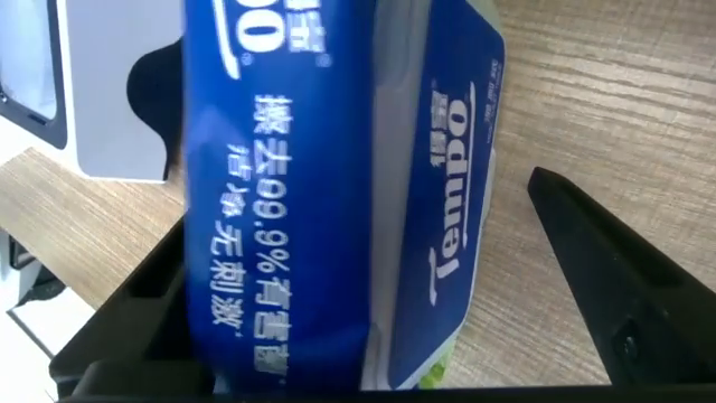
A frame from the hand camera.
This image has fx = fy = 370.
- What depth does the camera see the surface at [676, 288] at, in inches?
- 3.0 in
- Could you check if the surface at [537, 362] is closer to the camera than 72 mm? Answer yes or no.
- no
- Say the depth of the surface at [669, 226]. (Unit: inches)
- 4.8 in
